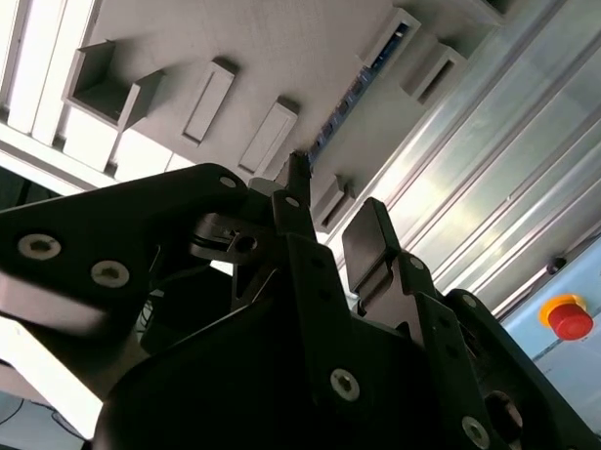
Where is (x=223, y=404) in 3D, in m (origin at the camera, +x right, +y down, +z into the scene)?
(-0.012, 0.029, 0.061)

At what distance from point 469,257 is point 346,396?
300mm

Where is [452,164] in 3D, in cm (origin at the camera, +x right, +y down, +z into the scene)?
(11.4, -4.5, 28.8)

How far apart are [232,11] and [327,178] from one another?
12.6 cm

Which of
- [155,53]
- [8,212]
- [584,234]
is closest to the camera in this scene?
[8,212]

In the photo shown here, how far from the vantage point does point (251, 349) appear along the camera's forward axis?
0.073 meters

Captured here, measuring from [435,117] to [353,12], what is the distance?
0.091 m

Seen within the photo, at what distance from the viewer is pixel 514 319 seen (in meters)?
0.328

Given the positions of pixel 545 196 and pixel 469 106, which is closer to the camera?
pixel 469 106

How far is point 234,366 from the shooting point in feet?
0.223

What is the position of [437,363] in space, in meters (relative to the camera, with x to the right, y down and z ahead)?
(0.029, 0.030, 0.082)

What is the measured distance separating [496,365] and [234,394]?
0.262 ft

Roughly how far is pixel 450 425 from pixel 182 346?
0.050 m

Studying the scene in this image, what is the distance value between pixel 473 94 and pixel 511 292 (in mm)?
191

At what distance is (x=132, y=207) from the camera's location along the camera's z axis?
0.086 metres

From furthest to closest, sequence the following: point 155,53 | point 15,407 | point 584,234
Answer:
point 15,407
point 584,234
point 155,53

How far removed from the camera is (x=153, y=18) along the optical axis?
0.776 ft

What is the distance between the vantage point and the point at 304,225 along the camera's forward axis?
0.366 ft

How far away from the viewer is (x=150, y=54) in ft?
0.813

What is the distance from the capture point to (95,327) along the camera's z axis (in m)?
0.066

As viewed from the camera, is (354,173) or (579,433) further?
(354,173)

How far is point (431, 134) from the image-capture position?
27.6 centimetres

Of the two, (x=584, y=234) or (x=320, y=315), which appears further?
(x=584, y=234)
